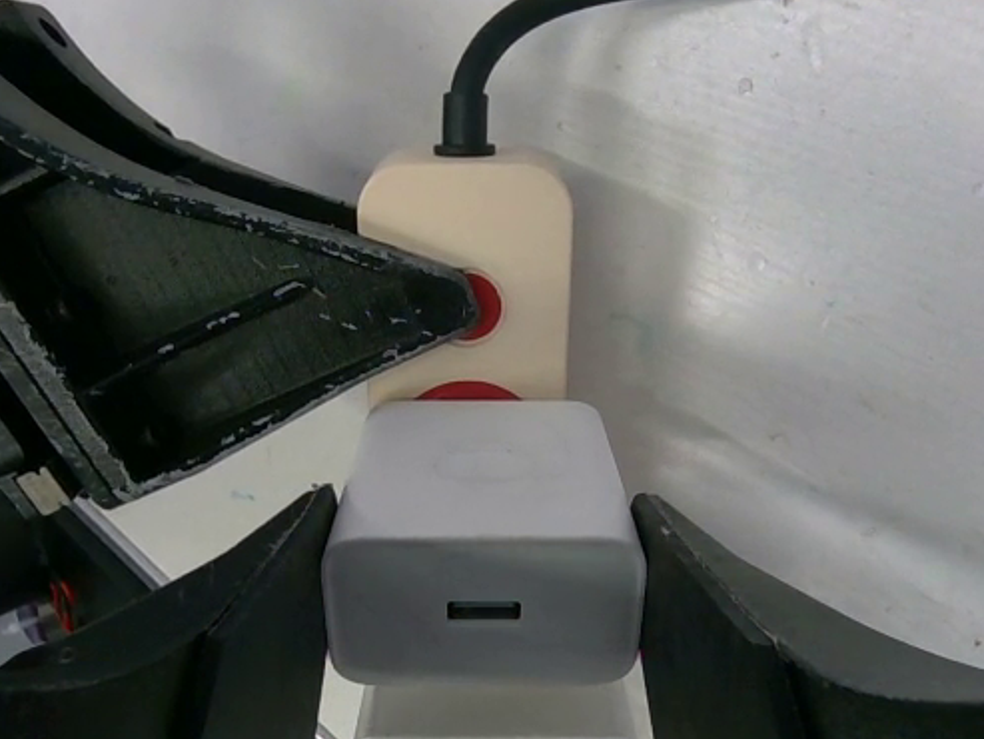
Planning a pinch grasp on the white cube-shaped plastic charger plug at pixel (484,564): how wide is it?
51 mm.
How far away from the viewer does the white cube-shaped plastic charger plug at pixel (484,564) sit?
129 mm.
